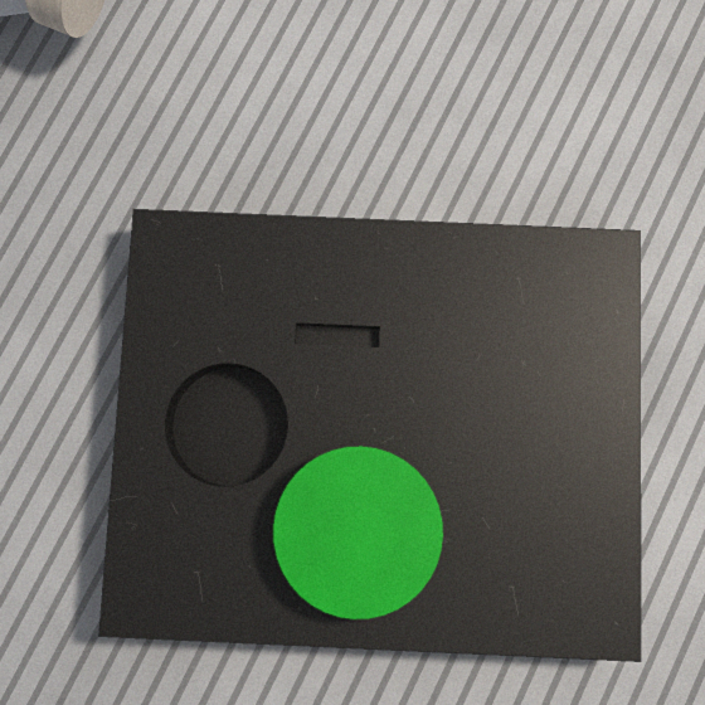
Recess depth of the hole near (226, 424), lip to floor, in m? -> 0.013
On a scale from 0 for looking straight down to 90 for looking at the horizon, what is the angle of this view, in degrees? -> 8
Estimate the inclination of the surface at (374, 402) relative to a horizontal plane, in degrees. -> 0
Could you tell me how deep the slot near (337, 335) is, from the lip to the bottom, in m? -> 0.005
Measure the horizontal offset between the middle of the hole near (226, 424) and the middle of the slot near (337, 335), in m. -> 0.046
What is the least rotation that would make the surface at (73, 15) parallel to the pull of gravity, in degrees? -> 0
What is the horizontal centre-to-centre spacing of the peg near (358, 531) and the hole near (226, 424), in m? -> 0.054
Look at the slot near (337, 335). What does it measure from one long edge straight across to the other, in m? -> 0.007
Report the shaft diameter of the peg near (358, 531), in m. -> 0.051
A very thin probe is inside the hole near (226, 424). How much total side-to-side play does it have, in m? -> 0.040
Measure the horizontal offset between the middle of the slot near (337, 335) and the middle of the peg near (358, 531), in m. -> 0.062
